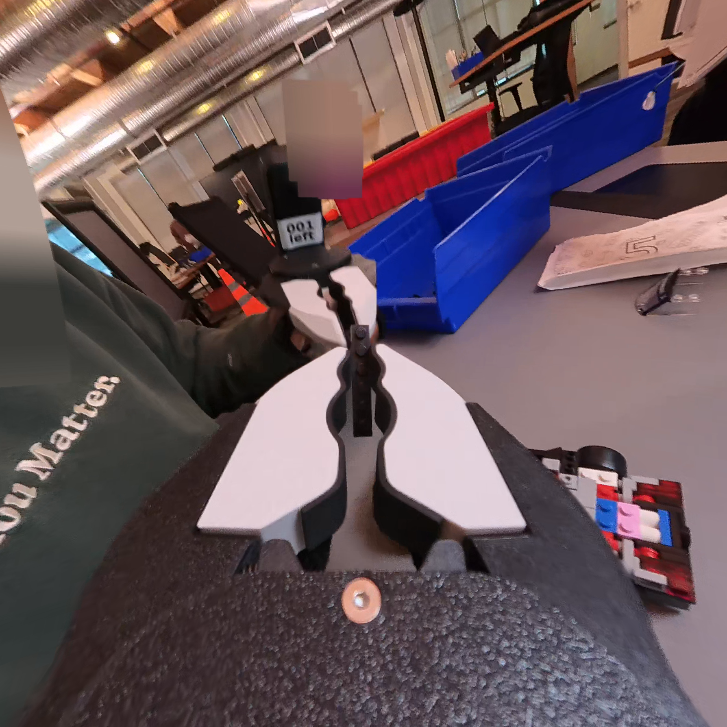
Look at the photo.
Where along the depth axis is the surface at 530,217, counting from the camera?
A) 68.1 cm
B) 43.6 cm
B
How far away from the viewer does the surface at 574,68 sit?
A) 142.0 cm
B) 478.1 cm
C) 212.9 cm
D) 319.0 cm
D
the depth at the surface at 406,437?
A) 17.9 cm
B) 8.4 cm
B
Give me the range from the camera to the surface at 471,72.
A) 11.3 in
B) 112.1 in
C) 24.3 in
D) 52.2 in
B
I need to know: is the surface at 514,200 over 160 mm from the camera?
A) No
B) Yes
B
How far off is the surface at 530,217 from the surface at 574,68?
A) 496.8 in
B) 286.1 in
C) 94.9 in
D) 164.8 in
D
